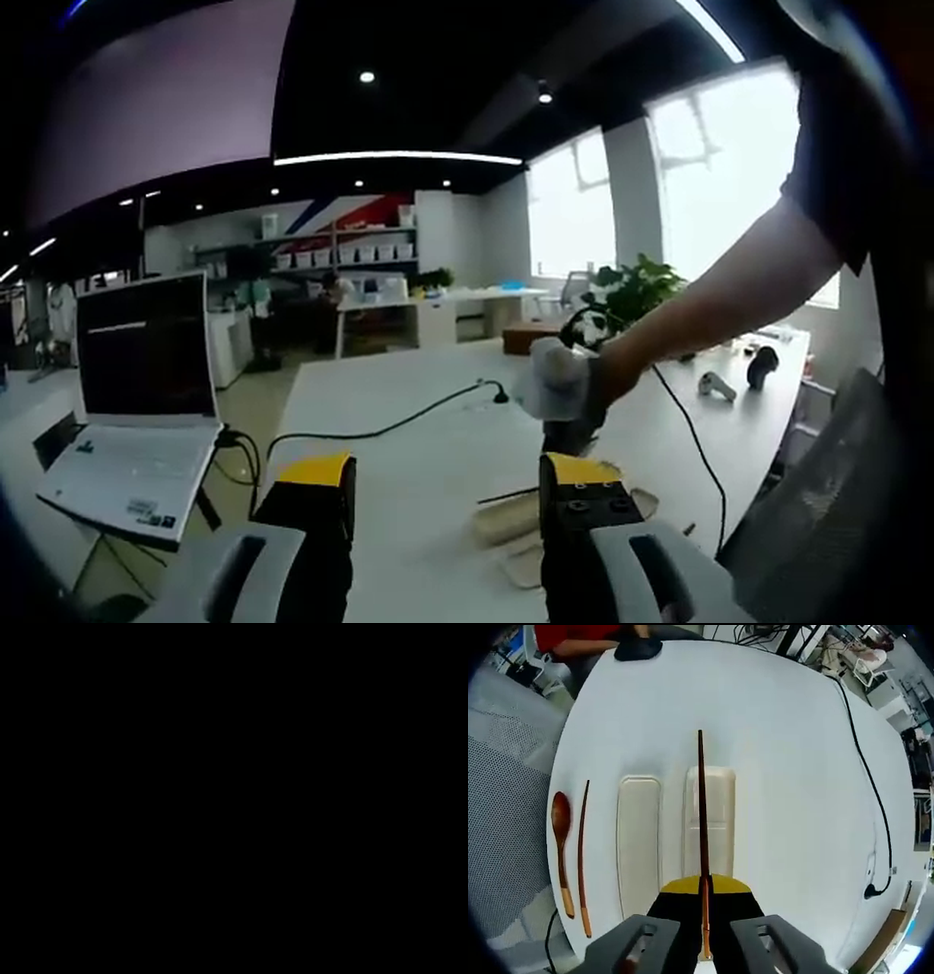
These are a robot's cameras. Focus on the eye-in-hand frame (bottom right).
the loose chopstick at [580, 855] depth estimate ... 17.1 cm
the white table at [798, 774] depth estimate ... 20.8 cm
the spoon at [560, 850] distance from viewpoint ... 16.2 cm
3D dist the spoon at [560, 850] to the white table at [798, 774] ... 34.7 cm
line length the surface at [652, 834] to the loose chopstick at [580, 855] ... 10.7 cm
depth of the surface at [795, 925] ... 17.6 cm
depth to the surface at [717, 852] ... 18.1 cm
